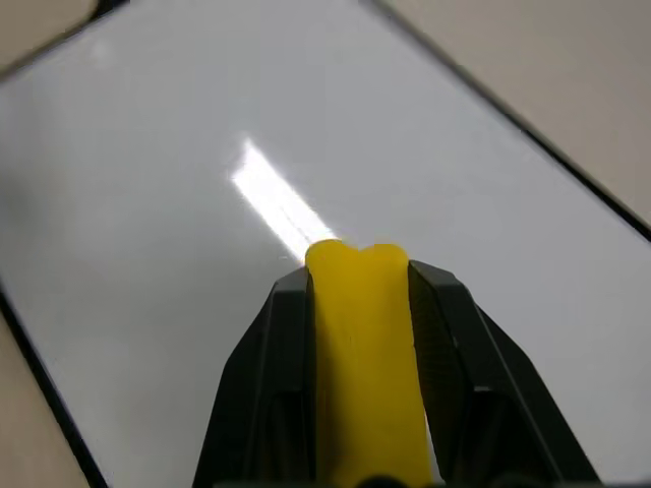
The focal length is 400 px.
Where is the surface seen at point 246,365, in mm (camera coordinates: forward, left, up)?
(66, 12, -20)

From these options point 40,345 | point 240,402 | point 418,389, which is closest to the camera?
point 240,402

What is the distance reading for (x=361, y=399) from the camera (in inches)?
3.26

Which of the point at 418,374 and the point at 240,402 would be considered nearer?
the point at 240,402

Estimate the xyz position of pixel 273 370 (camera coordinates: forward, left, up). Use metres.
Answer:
(0.064, 0.008, -0.020)

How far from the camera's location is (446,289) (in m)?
0.078

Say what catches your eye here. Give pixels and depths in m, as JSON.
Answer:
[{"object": "yellow eraser", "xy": [357, 346], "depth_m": 0.089}]

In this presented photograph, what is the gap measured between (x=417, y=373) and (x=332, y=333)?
20mm

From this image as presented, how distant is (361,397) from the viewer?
8.3 centimetres

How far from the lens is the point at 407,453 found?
0.078 m

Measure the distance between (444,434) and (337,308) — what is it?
0.034m

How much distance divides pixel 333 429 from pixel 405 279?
38 mm

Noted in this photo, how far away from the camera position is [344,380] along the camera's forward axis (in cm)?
8.5

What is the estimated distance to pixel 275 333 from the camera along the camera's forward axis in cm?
7.0

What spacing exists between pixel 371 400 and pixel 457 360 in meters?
0.025

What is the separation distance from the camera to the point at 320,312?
0.090 meters

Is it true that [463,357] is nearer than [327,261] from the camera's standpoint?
Yes

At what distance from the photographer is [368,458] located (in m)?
0.077
